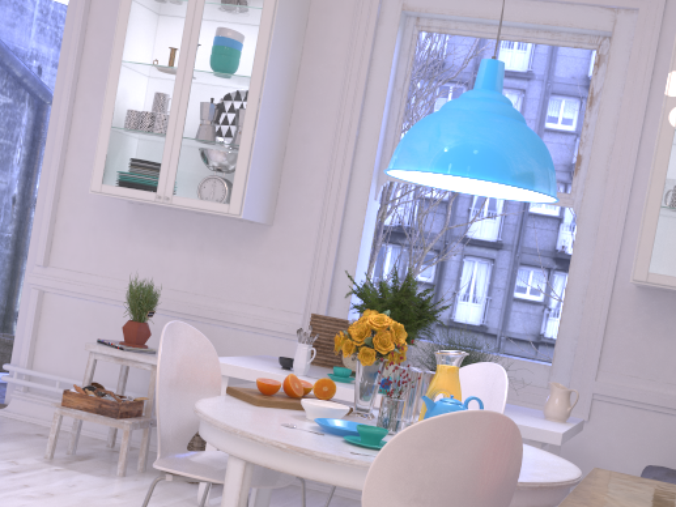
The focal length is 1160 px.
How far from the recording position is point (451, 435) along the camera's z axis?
2.37 meters

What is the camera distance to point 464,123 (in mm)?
3530

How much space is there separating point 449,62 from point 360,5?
0.51 m

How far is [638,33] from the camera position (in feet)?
17.4

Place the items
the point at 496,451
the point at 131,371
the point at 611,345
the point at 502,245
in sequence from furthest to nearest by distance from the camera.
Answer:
the point at 502,245, the point at 131,371, the point at 611,345, the point at 496,451

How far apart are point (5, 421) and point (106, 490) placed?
1.43 metres

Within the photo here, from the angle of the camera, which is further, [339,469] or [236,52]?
[236,52]

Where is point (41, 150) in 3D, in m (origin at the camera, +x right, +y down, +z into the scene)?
(-1.84, -0.63, 7.26)

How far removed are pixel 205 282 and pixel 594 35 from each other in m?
2.25

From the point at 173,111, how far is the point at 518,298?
3.95m

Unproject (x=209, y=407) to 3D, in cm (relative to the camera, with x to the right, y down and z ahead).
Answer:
(-37, 44, 330)

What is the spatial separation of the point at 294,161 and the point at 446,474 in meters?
3.57

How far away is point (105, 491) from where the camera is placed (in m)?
4.78

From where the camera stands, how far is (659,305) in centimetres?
520

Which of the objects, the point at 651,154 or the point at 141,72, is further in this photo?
the point at 141,72

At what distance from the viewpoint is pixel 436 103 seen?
226 inches

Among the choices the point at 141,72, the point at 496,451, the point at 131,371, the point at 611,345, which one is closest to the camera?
the point at 496,451

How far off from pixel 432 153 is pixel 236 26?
7.44 feet

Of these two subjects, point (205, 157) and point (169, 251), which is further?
point (169, 251)

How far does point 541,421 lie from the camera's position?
15.1 ft

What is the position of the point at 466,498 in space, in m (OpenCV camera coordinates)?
(0.27, 0.52, 2.41)

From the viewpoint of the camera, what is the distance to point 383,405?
3363 millimetres

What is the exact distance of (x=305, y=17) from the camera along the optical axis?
5797 millimetres
